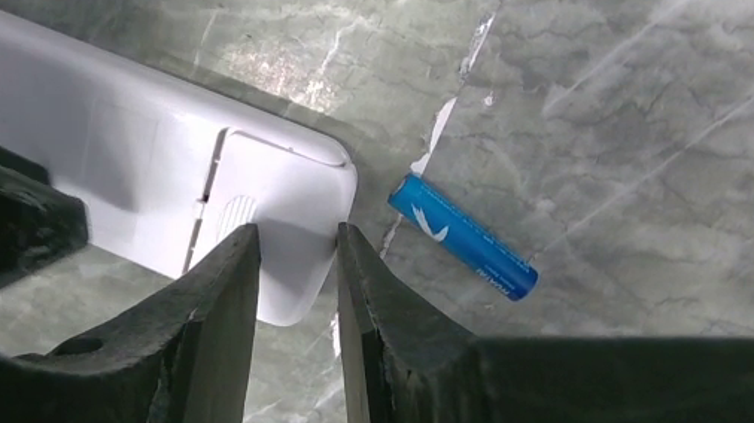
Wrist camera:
Query: The blue battery: how long? (Unit: mm)
Result: 43
Query: Looking at this photo, what's the depth of the blue battery? (Unit: mm)
Result: 149
